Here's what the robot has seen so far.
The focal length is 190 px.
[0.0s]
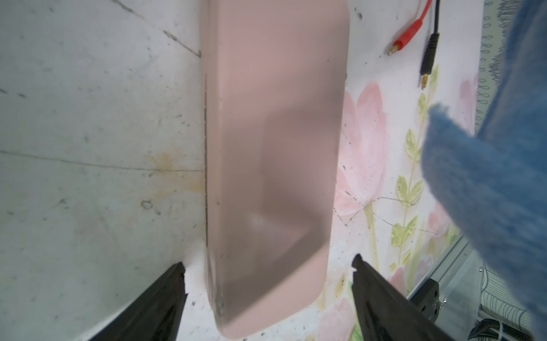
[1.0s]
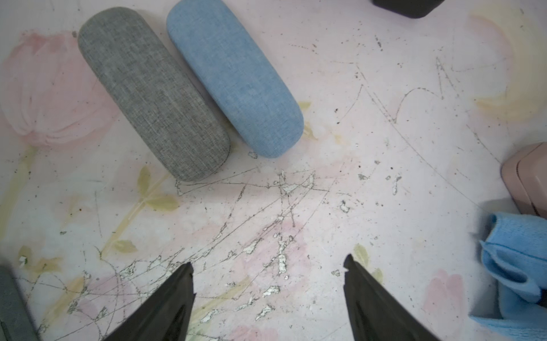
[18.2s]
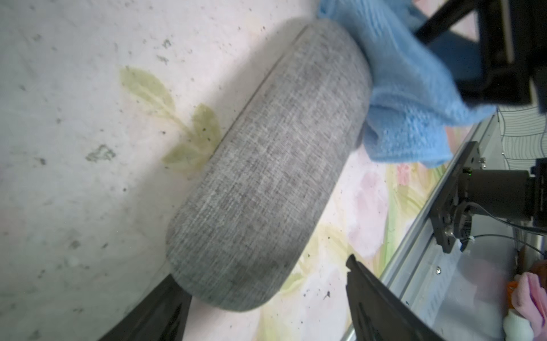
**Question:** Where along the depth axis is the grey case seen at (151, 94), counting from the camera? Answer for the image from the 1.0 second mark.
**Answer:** 16 cm

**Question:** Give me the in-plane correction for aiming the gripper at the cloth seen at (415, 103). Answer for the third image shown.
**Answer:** right by 9 cm, then up by 7 cm

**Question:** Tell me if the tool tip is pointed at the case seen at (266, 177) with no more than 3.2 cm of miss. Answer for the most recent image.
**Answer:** no

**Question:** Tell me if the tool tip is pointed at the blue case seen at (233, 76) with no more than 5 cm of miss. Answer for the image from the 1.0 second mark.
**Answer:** no

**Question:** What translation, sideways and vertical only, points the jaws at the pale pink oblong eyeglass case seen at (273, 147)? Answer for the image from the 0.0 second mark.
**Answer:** right by 0 cm, then up by 5 cm

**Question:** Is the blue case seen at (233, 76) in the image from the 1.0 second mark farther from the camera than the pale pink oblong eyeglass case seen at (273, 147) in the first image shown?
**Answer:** yes

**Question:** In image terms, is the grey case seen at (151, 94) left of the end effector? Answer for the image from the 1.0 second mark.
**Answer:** yes

